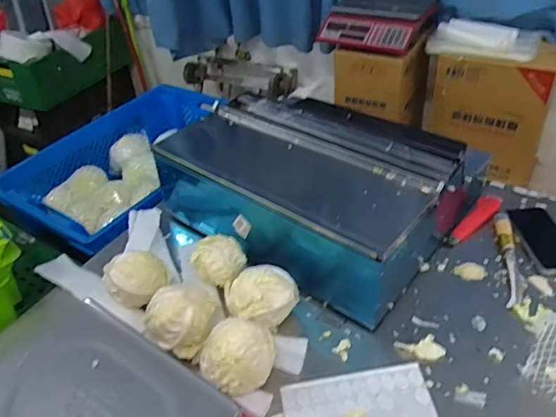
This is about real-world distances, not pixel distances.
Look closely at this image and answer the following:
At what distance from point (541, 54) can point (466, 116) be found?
25.7cm

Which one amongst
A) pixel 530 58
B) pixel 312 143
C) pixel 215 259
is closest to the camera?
pixel 215 259

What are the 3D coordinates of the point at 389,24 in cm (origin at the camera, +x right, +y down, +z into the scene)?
(32.7, -53.9, 145.6)

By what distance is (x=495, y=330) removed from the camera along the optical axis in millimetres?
747

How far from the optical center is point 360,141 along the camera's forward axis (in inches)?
35.00

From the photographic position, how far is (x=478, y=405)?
0.658 m

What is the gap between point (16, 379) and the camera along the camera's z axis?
594mm

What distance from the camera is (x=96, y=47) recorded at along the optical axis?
2058mm

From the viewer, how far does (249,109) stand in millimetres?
990

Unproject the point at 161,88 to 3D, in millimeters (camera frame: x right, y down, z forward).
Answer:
(-321, -330, 1357)

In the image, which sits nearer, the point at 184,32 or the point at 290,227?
the point at 290,227

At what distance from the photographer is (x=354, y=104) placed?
5.225 feet

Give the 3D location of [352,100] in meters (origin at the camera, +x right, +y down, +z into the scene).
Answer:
(0.239, -0.347, 1.586)

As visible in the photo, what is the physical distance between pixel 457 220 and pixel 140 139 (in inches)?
32.01

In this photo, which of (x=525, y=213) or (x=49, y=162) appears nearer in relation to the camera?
(x=525, y=213)

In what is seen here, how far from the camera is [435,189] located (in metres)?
0.761

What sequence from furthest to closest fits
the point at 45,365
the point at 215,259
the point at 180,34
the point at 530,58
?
the point at 180,34 > the point at 530,58 > the point at 215,259 > the point at 45,365

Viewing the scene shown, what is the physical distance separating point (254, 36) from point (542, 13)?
0.998 m

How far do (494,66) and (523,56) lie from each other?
8.6 centimetres

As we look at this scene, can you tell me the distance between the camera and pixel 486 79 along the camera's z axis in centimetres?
144.8

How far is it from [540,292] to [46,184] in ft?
3.423

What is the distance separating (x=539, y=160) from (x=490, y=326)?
45.19 inches

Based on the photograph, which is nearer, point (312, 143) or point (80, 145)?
point (312, 143)
